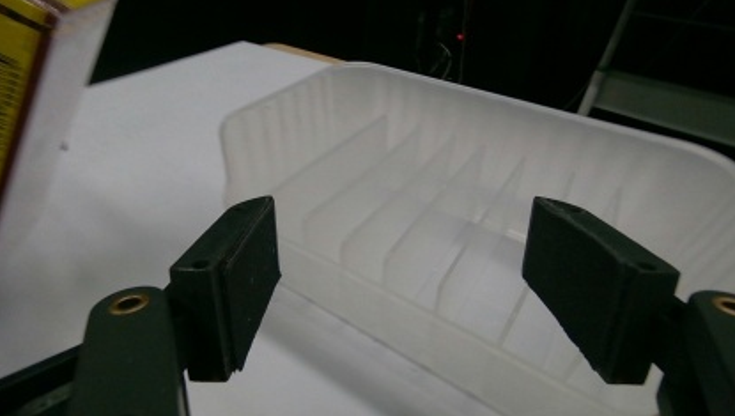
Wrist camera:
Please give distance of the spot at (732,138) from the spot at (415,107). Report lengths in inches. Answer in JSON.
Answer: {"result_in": 66.2}
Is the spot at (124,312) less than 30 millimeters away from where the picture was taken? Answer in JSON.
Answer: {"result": false}
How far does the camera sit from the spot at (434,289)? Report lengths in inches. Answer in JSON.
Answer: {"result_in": 9.0}
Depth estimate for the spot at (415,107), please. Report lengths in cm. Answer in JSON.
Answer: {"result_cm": 26.5}
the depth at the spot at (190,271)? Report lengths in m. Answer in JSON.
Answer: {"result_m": 0.065}
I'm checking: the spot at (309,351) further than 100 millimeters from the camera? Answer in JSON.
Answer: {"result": true}
